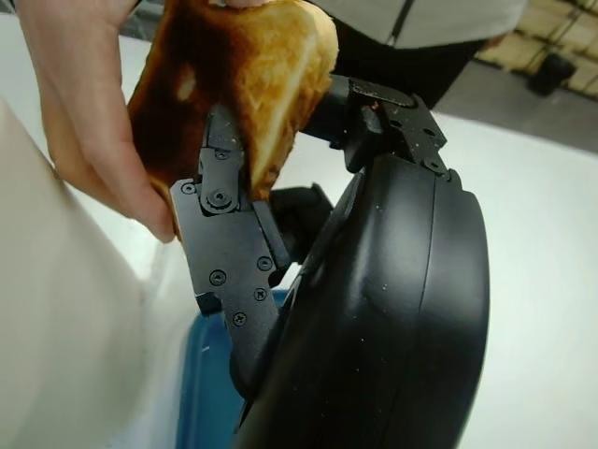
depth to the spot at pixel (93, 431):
5.1 inches
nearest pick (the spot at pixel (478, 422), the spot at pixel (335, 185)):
The spot at pixel (478, 422)
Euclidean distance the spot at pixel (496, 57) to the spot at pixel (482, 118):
28.3 inches
